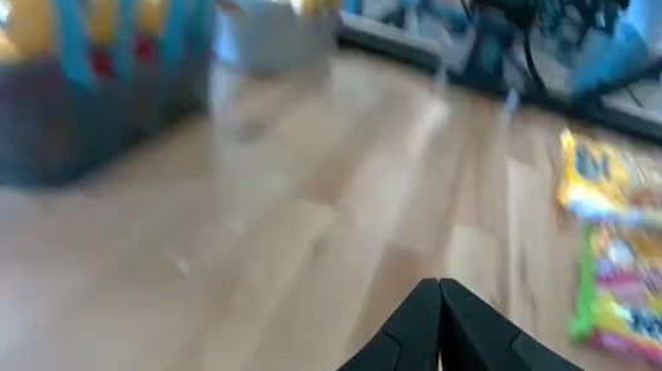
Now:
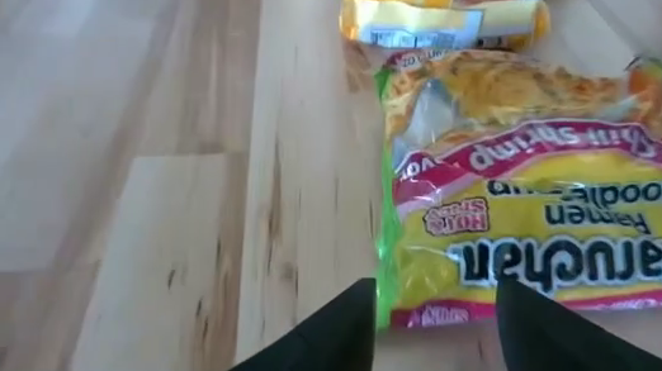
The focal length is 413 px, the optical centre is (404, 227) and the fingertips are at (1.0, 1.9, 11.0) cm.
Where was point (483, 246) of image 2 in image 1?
[643, 317]
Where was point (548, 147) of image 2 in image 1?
out of view
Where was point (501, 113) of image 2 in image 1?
[657, 264]
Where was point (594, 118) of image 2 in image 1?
out of view
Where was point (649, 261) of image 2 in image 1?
out of view
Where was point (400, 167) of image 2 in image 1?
[601, 270]
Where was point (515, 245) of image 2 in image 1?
[660, 321]
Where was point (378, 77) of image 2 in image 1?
[584, 228]
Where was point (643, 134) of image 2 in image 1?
out of view
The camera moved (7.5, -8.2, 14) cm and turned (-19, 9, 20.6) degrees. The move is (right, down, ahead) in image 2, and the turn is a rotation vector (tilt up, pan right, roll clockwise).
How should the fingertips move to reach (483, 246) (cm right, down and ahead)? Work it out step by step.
Same point in image 1: (643, 317)
Lens distortion: small
Without the rotation = (643, 317) rotated by (19, -9, -20.6) degrees = (558, 106)
Disparity in y = 106 − 246 = -140 px
Pixels from centre = 106 − 227 = -121 px
Depth = (focal length × move down − pixels from centre × move ahead) / disparity = (413 × (-8.2) − (-121) × 14) / (-140) = (-3386.6 − (-1694)) / (-140) = -1692.6 / (-140) = 12.1 cm
Right of the camera = (x − centre x) × depth / focal length = (483 − 404) × 12.1 / 413 = 2.3 cm
Down from the camera = (y − centre y) × depth / focal length = (246 − 227) × 12.1 / 413 = 0.6 cm
Offset = (right, down, depth) − fingertips = (2.3, 0.6, 12.1) − (1.0, 1.9, 11.0) = (1.3, -1.3, 1.1) cm
Between the fingers? no
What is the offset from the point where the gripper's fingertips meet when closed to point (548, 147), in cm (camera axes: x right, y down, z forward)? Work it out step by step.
Same point in image 1: out of view, so can't triangulate
Depth by eye ≈ 13.7 cm
Right of the camera = (x − centre x) × depth / focal length = (548 − 404) × 13.7 / 413 = 4.8 cm
Down from the camera = (y − centre y) × depth / focal length = (147 − 227) × 13.7 / 413 = -2.7 cm
Offset = (right, down, depth) − fingertips = (4.8, -2.7, 13.7) − (1.0, 1.9, 11.0) = (3.8, -4.6, 2.7) cm
Between the fingers? no
